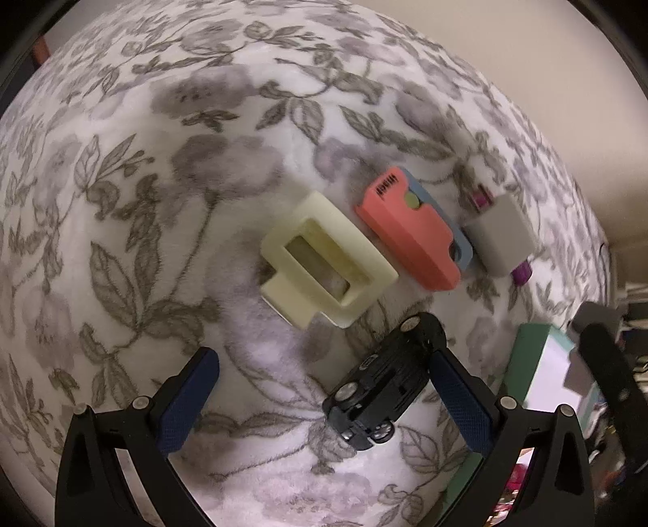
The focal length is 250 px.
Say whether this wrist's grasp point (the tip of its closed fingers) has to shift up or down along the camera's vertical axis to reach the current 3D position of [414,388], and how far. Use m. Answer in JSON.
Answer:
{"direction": "down", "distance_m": 0.018}

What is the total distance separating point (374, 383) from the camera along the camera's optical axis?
10.1cm

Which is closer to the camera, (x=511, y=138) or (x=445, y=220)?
(x=445, y=220)

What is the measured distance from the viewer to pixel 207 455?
100 millimetres

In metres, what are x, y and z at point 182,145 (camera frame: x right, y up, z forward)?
(-0.083, 0.079, 0.115)

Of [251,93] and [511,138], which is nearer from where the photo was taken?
[251,93]

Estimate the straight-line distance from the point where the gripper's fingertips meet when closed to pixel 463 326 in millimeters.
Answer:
91

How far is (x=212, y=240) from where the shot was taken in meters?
0.115

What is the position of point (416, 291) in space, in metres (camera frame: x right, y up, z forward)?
(0.053, -0.007, 0.135)

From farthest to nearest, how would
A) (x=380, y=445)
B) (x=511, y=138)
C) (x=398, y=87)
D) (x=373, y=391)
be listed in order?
(x=511, y=138) → (x=398, y=87) → (x=380, y=445) → (x=373, y=391)

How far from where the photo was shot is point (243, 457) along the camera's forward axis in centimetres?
10.4

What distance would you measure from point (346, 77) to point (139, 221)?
0.169m

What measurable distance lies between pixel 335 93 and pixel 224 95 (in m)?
0.076

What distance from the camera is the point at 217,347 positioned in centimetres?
10.9

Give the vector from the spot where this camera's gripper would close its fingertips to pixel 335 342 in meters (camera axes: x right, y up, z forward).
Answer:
(0.007, 0.003, -0.009)

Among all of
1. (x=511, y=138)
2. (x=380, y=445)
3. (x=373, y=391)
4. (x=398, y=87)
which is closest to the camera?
(x=373, y=391)

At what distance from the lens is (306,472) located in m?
0.110

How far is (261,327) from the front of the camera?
115 millimetres

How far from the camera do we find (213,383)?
0.100 metres

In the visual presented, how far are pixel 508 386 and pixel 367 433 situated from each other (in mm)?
124

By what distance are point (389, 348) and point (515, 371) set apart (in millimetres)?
122

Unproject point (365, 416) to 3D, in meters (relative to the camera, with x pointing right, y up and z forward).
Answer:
(0.018, -0.060, 0.096)

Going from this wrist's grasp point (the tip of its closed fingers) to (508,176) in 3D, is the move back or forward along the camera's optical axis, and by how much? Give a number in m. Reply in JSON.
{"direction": "forward", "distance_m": 0.037}

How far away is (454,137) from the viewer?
0.503 ft

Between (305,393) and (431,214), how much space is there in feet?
0.371

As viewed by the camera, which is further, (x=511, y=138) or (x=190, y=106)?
(x=511, y=138)

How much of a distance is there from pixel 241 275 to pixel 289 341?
0.130ft
